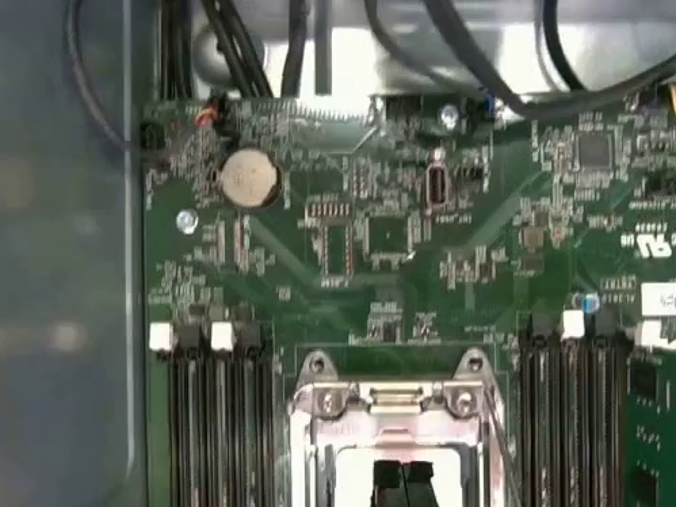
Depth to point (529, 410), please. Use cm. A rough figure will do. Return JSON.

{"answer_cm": 18}

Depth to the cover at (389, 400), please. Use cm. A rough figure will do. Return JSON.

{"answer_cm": 18}

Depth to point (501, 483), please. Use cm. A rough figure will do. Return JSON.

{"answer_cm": 18}

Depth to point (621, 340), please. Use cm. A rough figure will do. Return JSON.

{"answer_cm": 18}

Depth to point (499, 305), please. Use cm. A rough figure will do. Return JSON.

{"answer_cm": 19}

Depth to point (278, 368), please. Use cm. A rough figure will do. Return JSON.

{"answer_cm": 19}

